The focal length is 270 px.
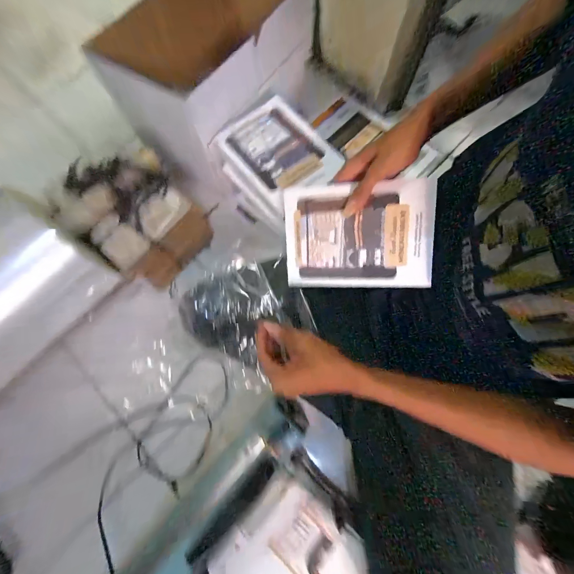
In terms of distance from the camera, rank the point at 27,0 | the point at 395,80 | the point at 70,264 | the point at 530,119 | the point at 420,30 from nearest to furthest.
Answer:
1. the point at 530,119
2. the point at 70,264
3. the point at 420,30
4. the point at 395,80
5. the point at 27,0

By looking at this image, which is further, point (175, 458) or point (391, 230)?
point (175, 458)

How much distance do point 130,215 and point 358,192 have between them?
1.215ft

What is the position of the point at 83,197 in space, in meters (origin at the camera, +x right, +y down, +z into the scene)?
(-0.324, -0.142, 0.421)

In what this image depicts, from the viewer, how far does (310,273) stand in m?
0.398

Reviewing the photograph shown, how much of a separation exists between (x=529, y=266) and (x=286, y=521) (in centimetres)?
48.2

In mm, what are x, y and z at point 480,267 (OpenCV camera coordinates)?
(275, -28, 377)

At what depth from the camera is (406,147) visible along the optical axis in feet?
1.087

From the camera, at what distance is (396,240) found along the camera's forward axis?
0.365 meters

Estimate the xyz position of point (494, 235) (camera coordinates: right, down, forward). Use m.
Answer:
(0.288, -0.071, 0.368)

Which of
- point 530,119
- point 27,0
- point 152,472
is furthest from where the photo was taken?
point 27,0

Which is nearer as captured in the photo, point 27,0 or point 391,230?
point 391,230

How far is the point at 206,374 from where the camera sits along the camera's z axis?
0.493 meters

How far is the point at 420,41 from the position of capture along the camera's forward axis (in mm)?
554

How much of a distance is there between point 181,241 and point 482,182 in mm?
483

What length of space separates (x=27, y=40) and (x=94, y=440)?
4.258 ft

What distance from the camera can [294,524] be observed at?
376 mm

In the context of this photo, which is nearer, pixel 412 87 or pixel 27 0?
pixel 412 87

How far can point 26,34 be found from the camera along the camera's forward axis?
88.6 centimetres

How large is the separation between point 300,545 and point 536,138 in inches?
23.76

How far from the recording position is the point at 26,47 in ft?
2.955

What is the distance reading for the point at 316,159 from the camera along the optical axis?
0.438 m

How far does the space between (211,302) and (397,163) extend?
0.328m
